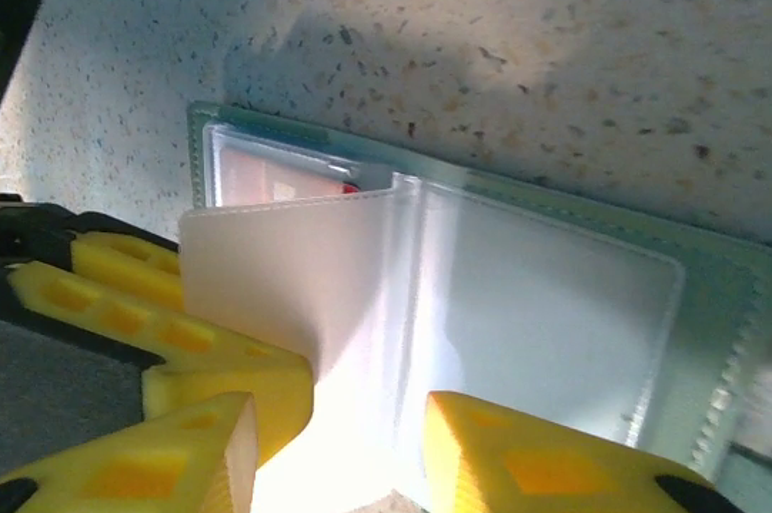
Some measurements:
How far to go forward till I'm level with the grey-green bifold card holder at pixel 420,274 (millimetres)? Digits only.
46
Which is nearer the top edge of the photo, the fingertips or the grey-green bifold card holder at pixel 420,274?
The grey-green bifold card holder at pixel 420,274.
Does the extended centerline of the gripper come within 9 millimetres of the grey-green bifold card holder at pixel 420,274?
No.
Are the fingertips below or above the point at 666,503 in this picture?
Above.
